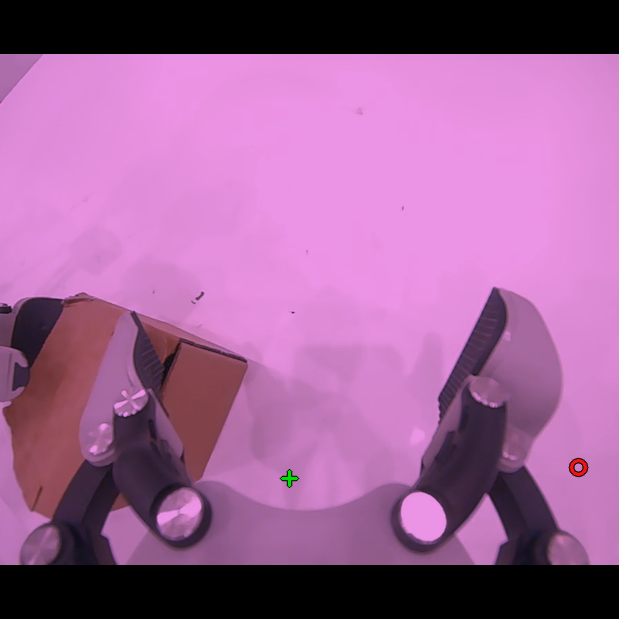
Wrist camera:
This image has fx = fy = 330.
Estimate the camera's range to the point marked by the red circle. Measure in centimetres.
17.1 centimetres
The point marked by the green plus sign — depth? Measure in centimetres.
19.7 centimetres
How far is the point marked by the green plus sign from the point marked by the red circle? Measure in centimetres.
15.3 centimetres
